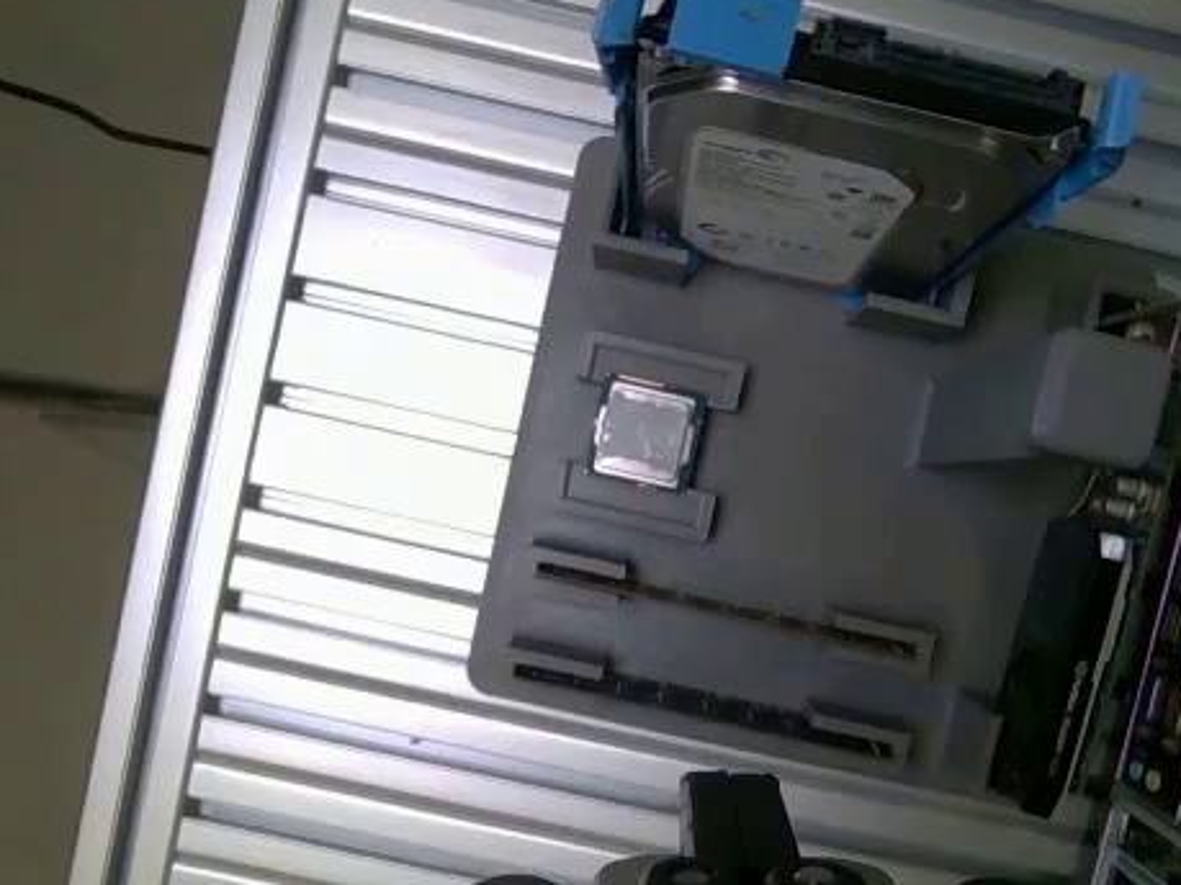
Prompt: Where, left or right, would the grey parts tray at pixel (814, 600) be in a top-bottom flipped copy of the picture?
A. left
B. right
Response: B

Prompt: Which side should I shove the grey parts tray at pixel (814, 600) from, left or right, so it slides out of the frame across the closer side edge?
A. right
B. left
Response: B

